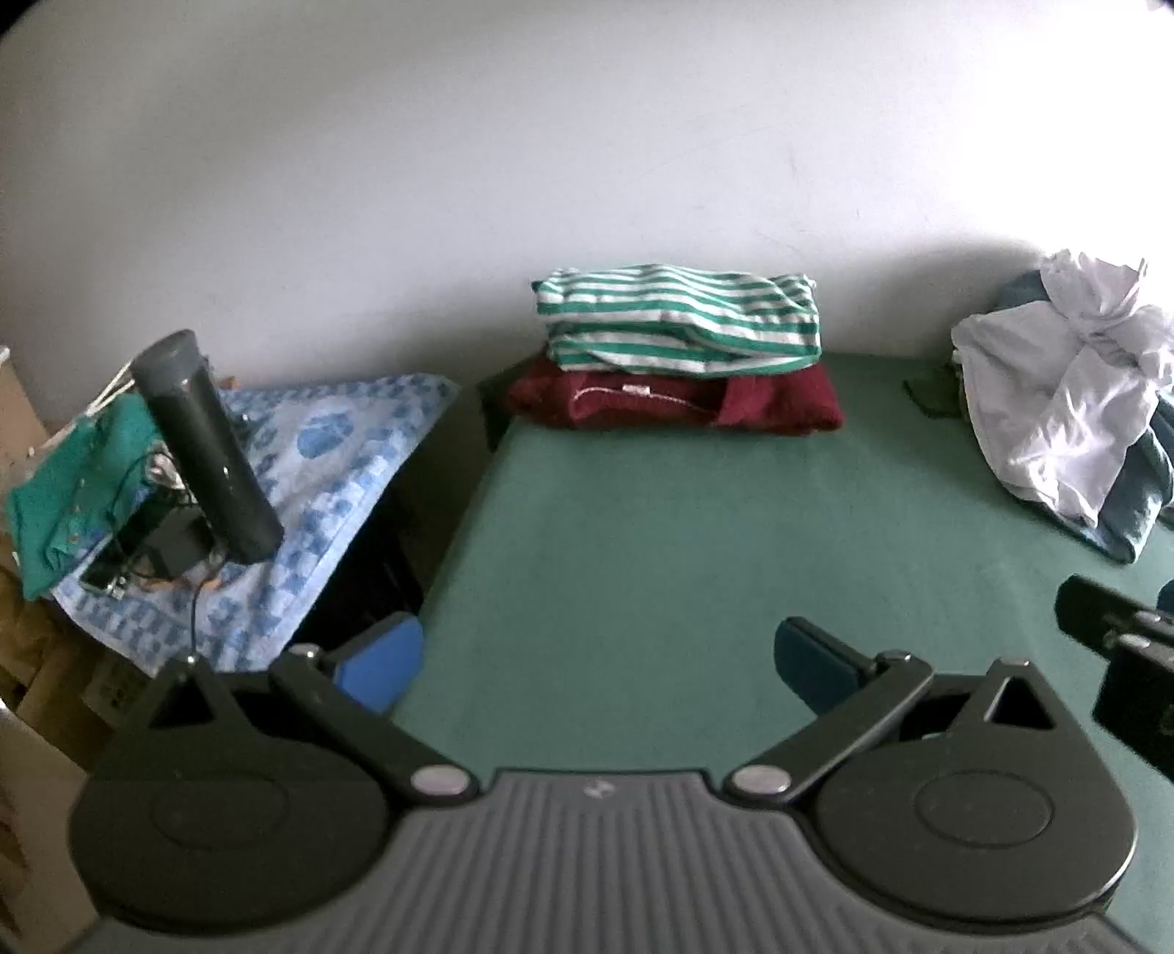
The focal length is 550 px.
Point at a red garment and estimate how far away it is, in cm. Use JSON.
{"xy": [797, 402], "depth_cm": 44.1}
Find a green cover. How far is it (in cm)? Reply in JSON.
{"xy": [613, 591], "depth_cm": 35.1}
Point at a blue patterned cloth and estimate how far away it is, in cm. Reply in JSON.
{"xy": [328, 448], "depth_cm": 53.0}
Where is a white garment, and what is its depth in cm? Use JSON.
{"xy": [1062, 379], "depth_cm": 38.1}
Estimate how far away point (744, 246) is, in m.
0.545
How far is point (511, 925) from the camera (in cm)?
3.9
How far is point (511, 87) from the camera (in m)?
0.457
